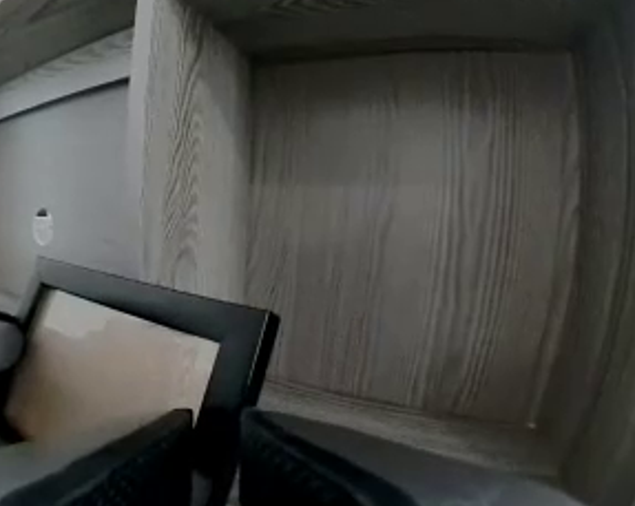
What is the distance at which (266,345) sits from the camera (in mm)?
119

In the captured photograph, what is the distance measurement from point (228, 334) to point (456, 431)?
7.68 inches

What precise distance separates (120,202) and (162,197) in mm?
192

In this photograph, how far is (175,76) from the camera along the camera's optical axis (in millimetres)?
155

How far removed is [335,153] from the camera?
253 mm

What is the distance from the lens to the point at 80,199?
0.317 meters

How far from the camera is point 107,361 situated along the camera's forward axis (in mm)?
118

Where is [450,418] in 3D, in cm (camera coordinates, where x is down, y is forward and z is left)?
(12.1, 24.0, -10.3)

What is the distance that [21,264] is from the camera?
1.169ft

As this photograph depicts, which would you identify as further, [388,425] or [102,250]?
[102,250]

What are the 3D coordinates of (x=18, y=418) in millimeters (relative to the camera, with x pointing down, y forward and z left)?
(84, 108, 136)

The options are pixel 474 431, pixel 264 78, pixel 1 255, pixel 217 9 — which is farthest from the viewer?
pixel 1 255

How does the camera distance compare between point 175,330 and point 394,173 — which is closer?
point 175,330

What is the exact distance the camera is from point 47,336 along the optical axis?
12.2cm

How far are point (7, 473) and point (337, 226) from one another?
0.782 ft

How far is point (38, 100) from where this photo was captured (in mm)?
306

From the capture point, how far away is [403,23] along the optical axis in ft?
0.639

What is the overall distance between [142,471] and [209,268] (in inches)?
5.99

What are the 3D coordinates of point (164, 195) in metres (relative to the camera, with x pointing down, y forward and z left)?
(-0.031, 0.159, 0.078)

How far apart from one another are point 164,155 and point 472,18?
0.204 m

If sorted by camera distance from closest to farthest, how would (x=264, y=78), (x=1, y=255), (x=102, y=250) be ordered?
1. (x=264, y=78)
2. (x=102, y=250)
3. (x=1, y=255)

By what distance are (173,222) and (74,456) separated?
5.18 inches

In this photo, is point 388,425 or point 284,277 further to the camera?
point 284,277
